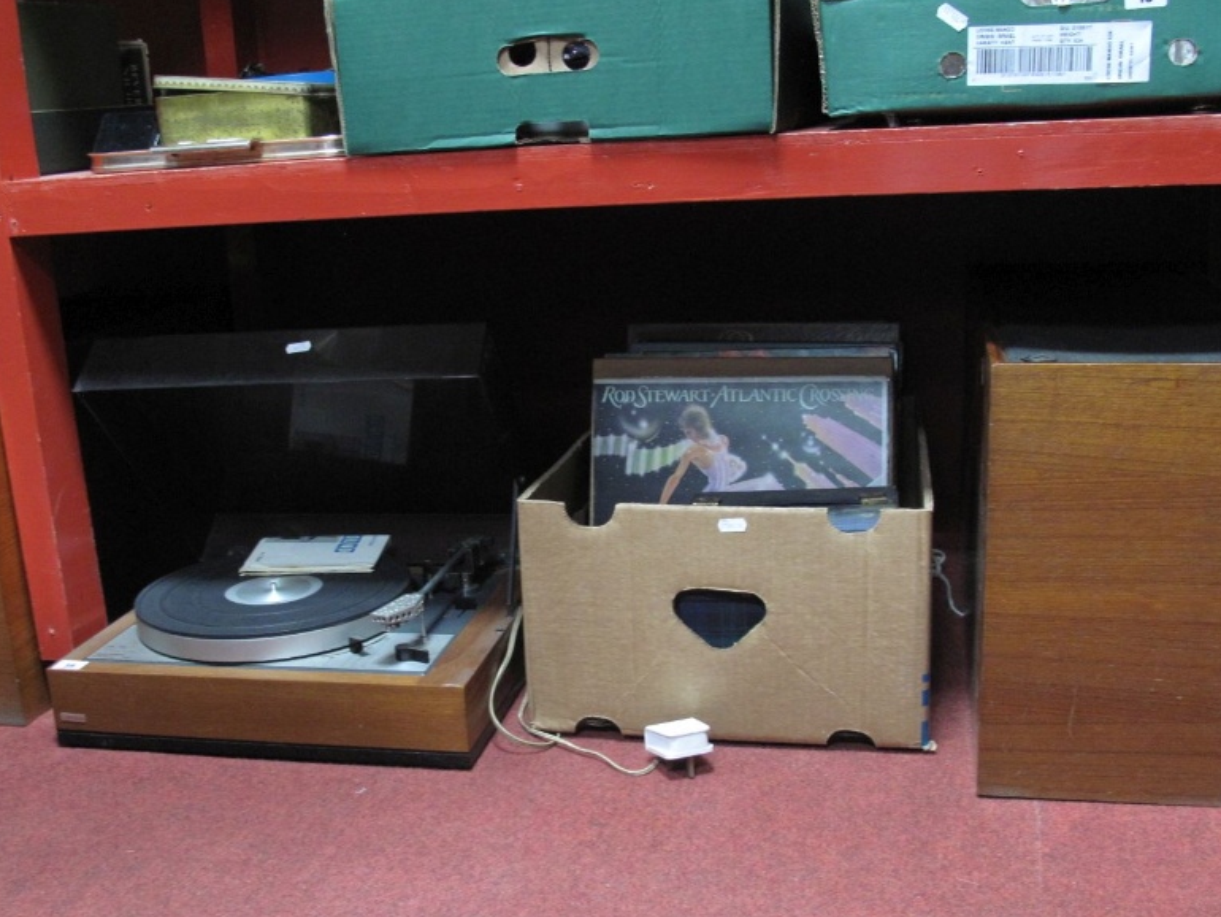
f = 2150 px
[INFO] the turntable platter tip-to-tip length: 0.29 meters
[INFO] real length of the turntable: 0.47 meters
[INFO] the turntable base len: 0.46 meters
[INFO] d(the turntable base near (x=289, y=703), the turntable near (x=308, y=652)): 0.07 meters
